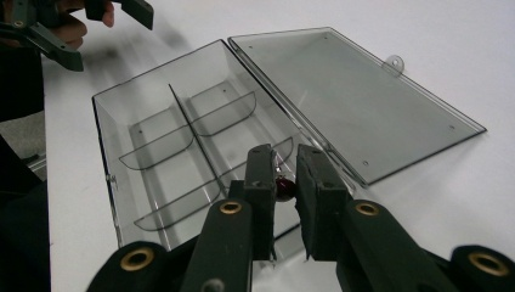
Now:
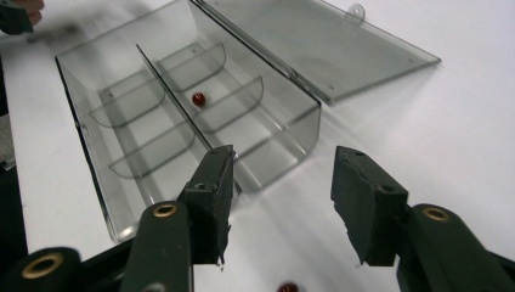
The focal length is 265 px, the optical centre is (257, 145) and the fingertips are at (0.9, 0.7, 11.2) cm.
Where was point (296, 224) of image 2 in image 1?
out of view
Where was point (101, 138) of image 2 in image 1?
[128, 184]
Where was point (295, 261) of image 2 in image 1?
out of view
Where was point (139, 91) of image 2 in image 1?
[169, 137]
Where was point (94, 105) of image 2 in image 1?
[123, 143]
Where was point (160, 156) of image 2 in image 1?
[185, 209]
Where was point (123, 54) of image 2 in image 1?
[155, 87]
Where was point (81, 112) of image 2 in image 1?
[112, 157]
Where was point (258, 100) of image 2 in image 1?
[287, 156]
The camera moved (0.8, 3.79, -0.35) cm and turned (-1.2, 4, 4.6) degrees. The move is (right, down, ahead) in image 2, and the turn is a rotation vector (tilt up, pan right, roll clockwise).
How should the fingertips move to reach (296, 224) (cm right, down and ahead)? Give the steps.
Same point in image 1: out of view, so can't triangulate
Estimated depth ≈ 15.2 cm
Right of the camera = (x − centre x) × depth ÷ focal length = (296 − 257) × 15.2 ÷ 265 = 2.2 cm
Down from the camera = (y − centre y) × depth ÷ focal length = (224 − 145) × 15.2 ÷ 265 = 4.5 cm
Offset = (right, down, depth) − fingertips = (2.2, 4.5, 15.2) − (0.9, 0.7, 11.2) = (1.3, 3.8, 4.0) cm
Between the fingers? no
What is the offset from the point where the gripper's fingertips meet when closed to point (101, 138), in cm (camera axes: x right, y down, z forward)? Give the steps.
Same point in image 1: (128, 184)
Lens distortion: small
With the camera's turn undone = (128, 184) rotated by (1.2, -4, -4.6) degrees = (108, 191)
Disparity in y = 191 − 138 = 53 px
Pixels from centre = 191 − 145 = 46 px
Depth = (focal length × move down − pixels from centre × move ahead) ÷ disparity = (265 × 3.79 − 46 × (-0.35)) ÷ 53 = (1004.35 − (-16.1)) ÷ 53 = 1020.45 ÷ 53 = 19.3 cm
Right of the camera = (x − centre x) × depth ÷ focal length = (101 − 257) × 19.3 ÷ 265 = -11.4 cm
Down from the camera = (y − centre y) × depth ÷ focal length = (138 − 145) × 19.3 ÷ 265 = -0.5 cm
Offset = (right, down, depth) − fingertips = (-11.4, -0.5, 19.3) − (0.9, 0.7, 11.2) = (-12.3, -1.2, 8.1) cm
Between the fingers? no
